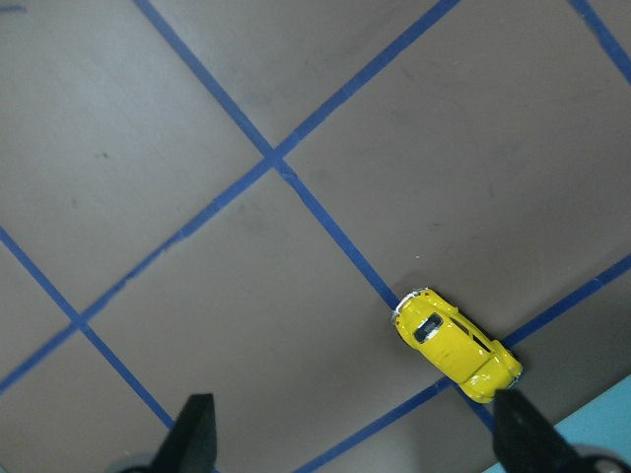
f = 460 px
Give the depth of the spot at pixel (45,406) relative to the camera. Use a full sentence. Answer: From the lens, the spot at pixel (45,406) is about 44.9 cm away.
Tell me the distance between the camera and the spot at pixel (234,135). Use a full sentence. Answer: The z-distance from the camera to the spot at pixel (234,135) is 37.2 cm.
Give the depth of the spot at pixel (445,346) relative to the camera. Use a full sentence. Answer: The distance between the camera and the spot at pixel (445,346) comes out to 34.9 cm.
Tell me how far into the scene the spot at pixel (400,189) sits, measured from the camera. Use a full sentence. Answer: The spot at pixel (400,189) appears at a camera distance of 36.4 cm.
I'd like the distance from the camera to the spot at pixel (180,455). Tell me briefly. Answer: The spot at pixel (180,455) sits 11.1 cm from the camera.
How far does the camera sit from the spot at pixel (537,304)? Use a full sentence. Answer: The spot at pixel (537,304) is at a depth of 37.0 cm.
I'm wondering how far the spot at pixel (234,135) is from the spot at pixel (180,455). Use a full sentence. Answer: The 3D distance between the spot at pixel (180,455) and the spot at pixel (234,135) comes to 29.6 cm.
